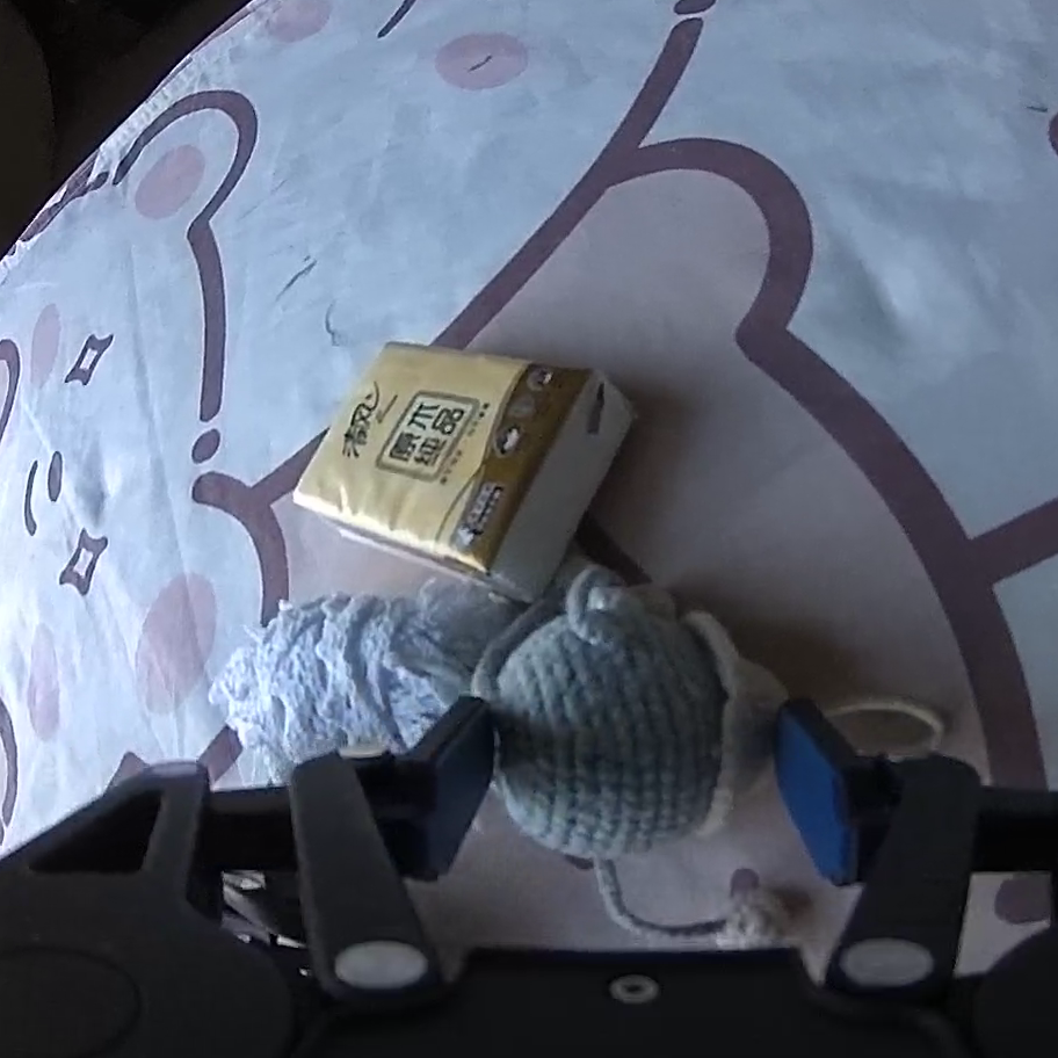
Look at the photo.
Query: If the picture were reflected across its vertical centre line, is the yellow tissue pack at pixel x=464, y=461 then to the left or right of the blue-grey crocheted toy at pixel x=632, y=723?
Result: right
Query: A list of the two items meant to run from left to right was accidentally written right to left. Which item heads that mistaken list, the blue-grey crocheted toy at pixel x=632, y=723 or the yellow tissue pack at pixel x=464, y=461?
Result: the blue-grey crocheted toy
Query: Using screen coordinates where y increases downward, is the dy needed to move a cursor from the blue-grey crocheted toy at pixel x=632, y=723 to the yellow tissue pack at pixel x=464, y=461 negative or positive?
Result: negative
